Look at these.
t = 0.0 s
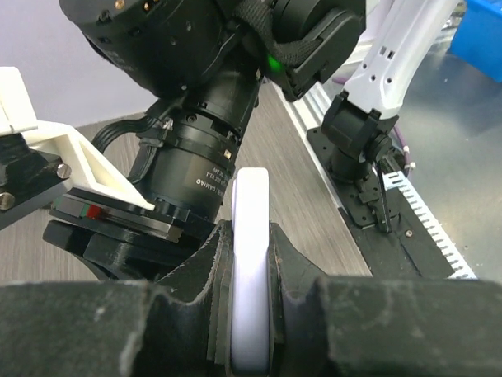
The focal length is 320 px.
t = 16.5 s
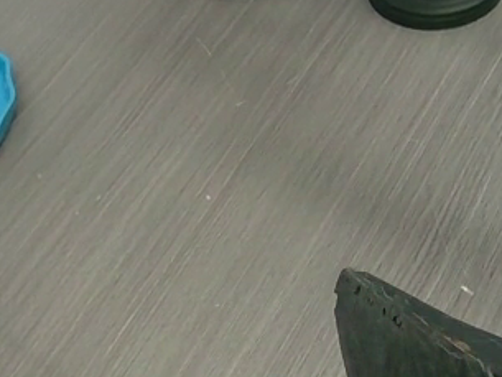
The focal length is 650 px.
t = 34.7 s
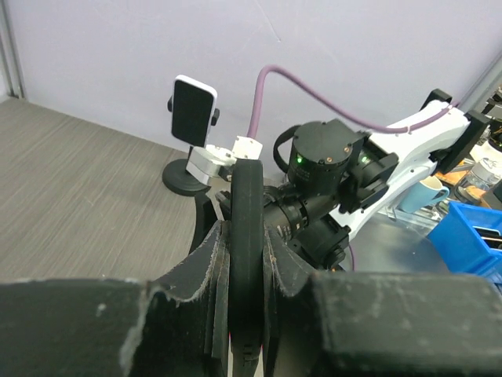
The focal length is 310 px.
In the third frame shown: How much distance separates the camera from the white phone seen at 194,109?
Its depth is about 21.1 inches.

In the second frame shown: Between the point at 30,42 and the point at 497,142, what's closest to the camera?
The point at 497,142 is the nearer one.

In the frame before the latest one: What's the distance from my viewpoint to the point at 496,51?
Looks like 21.5 inches.

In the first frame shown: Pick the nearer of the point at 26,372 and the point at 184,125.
Going with the point at 26,372.

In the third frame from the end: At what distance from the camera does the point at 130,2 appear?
It's about 4.6 inches away.

